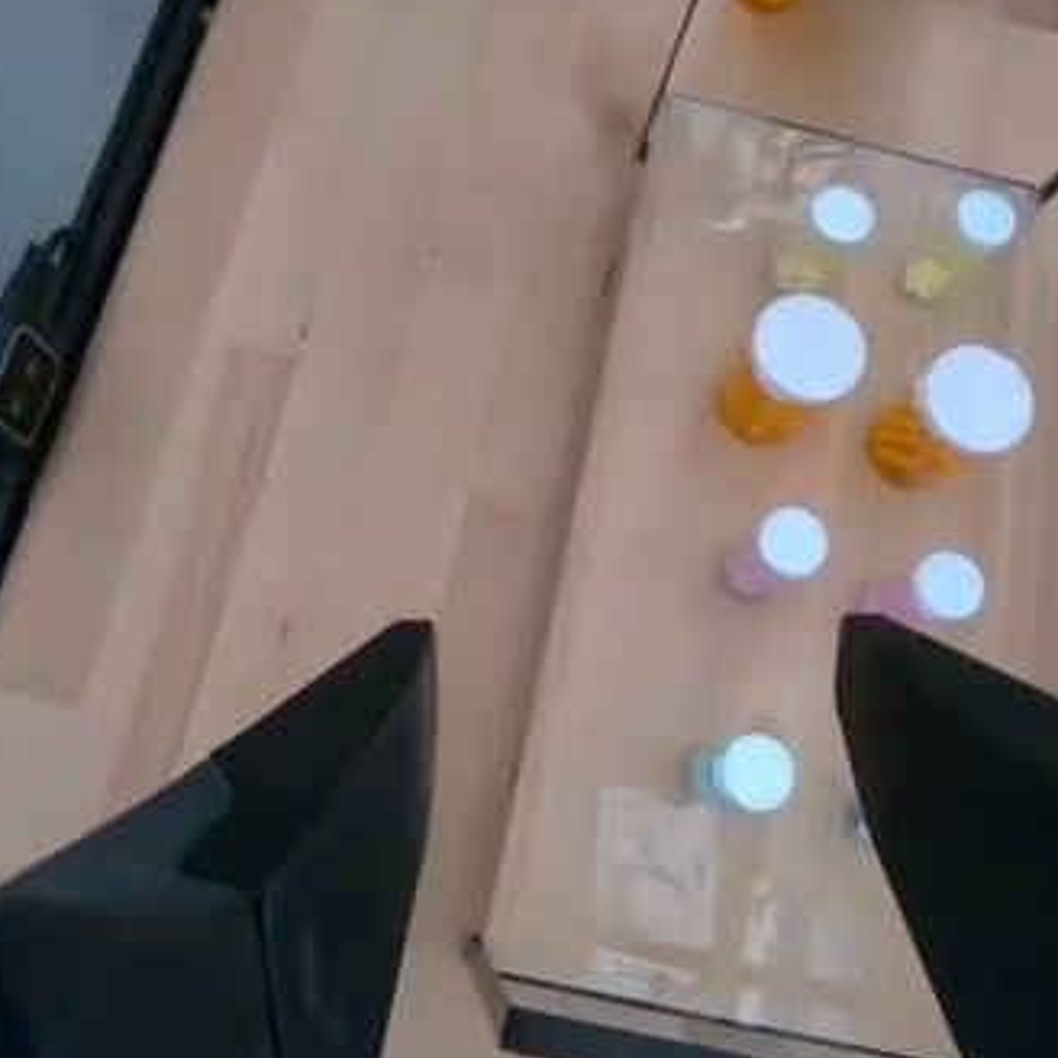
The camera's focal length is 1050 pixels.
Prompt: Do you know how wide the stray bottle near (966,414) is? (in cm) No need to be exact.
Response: 4 cm

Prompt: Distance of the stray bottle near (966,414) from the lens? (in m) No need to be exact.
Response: 0.41 m

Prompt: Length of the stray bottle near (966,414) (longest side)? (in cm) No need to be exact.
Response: 7 cm

